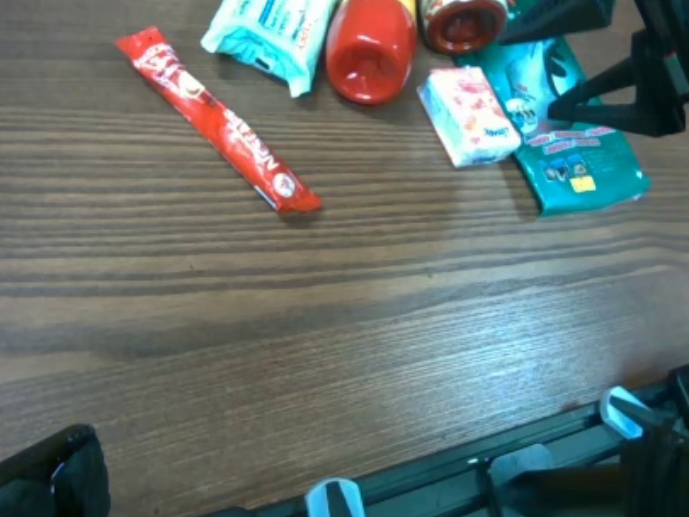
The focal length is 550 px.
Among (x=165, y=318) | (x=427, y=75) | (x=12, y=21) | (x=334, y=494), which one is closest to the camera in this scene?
(x=334, y=494)

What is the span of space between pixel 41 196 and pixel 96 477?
0.244 metres

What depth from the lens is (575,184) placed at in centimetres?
42.3

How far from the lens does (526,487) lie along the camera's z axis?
0.951 ft

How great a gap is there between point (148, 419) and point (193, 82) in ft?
0.641

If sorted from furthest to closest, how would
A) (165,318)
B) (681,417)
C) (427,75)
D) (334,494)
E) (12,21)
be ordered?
(427,75)
(681,417)
(12,21)
(165,318)
(334,494)

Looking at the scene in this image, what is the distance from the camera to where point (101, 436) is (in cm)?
26.4

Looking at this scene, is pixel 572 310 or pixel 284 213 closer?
pixel 284 213

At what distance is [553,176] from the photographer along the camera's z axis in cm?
41.9

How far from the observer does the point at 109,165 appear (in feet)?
1.041

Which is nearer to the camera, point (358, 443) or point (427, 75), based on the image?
point (358, 443)

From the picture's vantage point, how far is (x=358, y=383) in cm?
31.7

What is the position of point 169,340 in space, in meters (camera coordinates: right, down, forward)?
(-0.090, 0.043, 0.291)

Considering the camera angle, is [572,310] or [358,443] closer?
[358,443]

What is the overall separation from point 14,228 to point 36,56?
11.1 cm

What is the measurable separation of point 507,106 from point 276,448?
1.035 ft

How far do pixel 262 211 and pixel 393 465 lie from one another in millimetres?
166

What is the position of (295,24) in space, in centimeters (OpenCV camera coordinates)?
(-3.2, -15.4, 36.4)

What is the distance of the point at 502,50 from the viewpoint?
1.524 feet

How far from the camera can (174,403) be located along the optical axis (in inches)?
11.03

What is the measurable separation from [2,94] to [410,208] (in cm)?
25.0

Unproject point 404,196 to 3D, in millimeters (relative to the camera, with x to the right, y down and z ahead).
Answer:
(42, -43, 382)

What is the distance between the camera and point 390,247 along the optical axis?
1.185 ft
